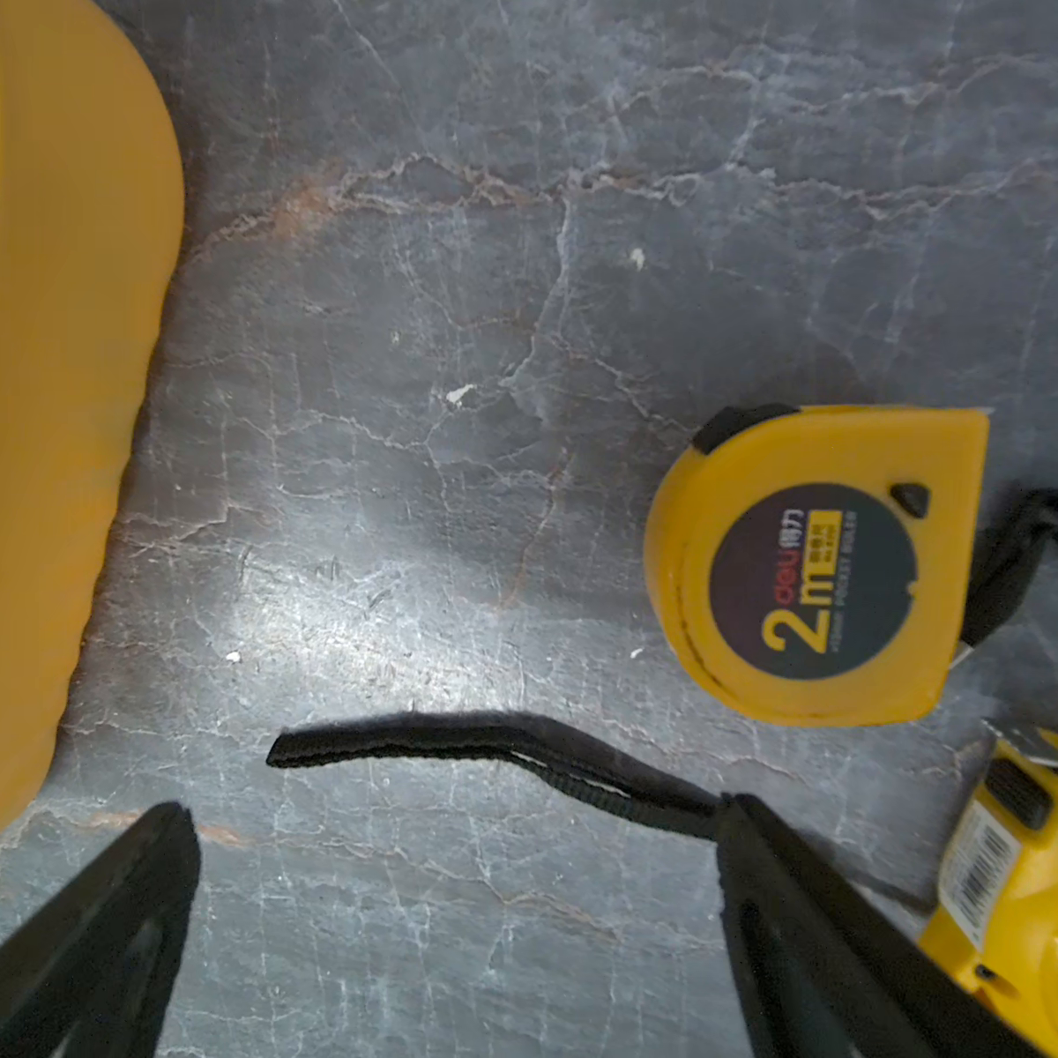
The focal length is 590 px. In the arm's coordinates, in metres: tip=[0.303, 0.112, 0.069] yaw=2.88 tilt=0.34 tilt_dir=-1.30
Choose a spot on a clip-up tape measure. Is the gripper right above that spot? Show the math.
Clip-up tape measure: at (817, 509)
Spot straight below the gripper: (496, 680)
Gap right in the image ≈ 0.061 m
Gap up in the image ≈ 0.048 m
Image right, in the arm's axes = (cos(yaw), sin(yaw)) = (cos(2.88), sin(2.88)) = (-0.966, 0.259)
Image up, in the arm's axes = (-sin(yaw), cos(yaw)) = (-0.259, -0.966)
Move = gap right · image right + gap up · image up = 0.061 · (-0.966, 0.259) + 0.048 · (-0.259, -0.966) = (-0.071, -0.031) m
Goal = tip + move = (0.303, 0.112) + (-0.071, -0.031) = (0.232, 0.081) m
Length of the move = √((-0.071)² + (-0.031)²) = 0.077 m
Lined up (within 0.02 m)? 0.077 ≥ 0.02, so no
